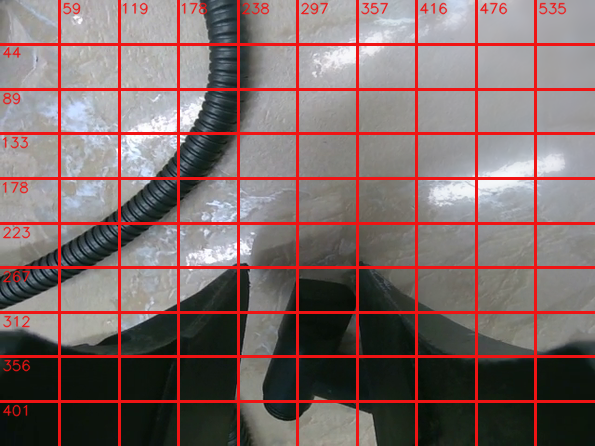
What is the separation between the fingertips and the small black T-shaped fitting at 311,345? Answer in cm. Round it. 3 cm
